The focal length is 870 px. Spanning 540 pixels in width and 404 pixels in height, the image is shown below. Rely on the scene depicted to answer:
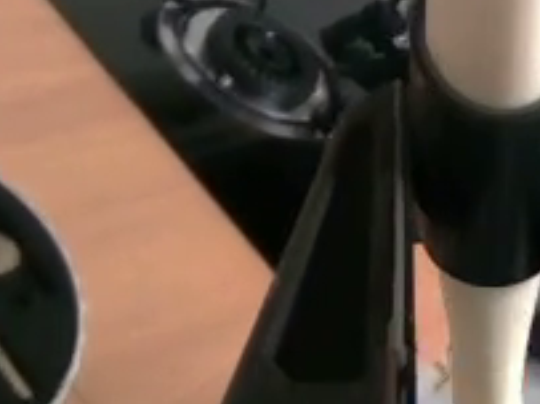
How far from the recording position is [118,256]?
0.606 meters

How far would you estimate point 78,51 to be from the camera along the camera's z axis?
73.8 centimetres

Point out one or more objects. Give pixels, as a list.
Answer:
- black glass hob [243, 70]

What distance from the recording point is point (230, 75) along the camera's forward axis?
2.661 ft

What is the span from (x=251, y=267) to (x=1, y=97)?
0.217 metres

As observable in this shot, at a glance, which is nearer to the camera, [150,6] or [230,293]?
[230,293]

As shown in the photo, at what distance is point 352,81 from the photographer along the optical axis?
89.4 centimetres

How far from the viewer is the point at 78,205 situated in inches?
24.42

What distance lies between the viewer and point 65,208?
2.004 feet

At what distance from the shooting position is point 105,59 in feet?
2.453

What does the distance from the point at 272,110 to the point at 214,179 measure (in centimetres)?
12.3

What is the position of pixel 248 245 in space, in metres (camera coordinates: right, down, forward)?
(-0.014, 0.033, 0.681)

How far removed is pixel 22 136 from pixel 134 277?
5.22 inches

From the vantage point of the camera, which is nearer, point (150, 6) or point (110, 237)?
point (110, 237)

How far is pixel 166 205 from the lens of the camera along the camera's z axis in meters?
0.665

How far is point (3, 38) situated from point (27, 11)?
4.9 cm

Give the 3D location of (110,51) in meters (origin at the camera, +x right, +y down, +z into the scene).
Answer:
(-0.131, -0.128, 0.760)
